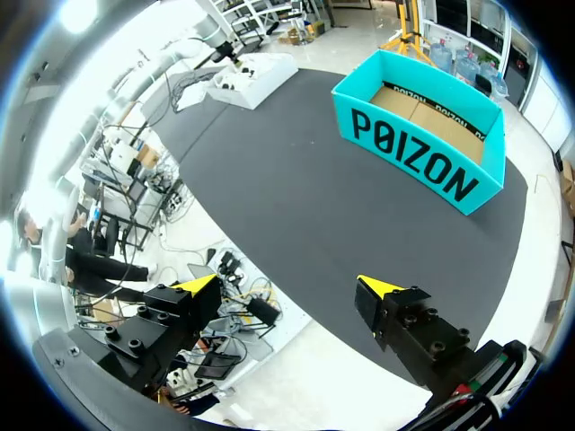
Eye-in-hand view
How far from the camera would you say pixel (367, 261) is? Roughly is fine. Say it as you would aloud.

Three hundred seventy millimetres.

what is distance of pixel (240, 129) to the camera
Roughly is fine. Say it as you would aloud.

Six hundred forty-five millimetres.

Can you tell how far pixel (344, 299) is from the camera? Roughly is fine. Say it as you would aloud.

Three hundred sixty-two millimetres.

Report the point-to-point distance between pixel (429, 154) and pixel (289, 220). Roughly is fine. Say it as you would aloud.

Three hundred fifty millimetres.

